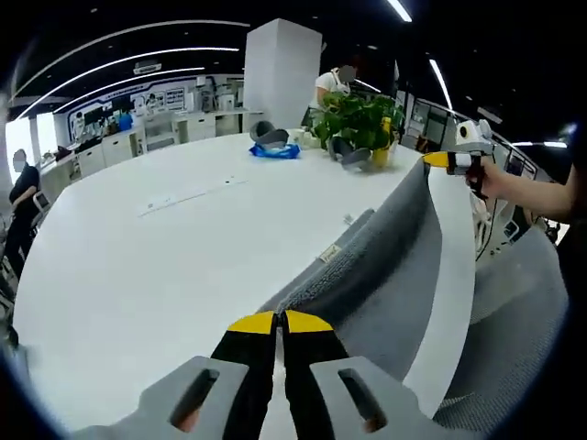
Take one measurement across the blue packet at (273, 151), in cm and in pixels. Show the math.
Actual span ≈ 17.9 cm
Edge pixels: (249, 151), (300, 151)
Apparent span = 300 - 249 = 51 px
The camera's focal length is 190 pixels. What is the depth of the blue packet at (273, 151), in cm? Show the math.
Depth = focal length · actual span / apparent span = 190 · 17.9 / 51 = 66.7 cm
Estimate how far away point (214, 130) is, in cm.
232.7
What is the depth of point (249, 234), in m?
0.317
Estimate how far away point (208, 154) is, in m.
0.668
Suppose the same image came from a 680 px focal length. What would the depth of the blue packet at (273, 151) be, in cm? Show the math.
Depth = focal length · actual span / apparent span = 680 · 17.9 / 51 = 238.7 cm
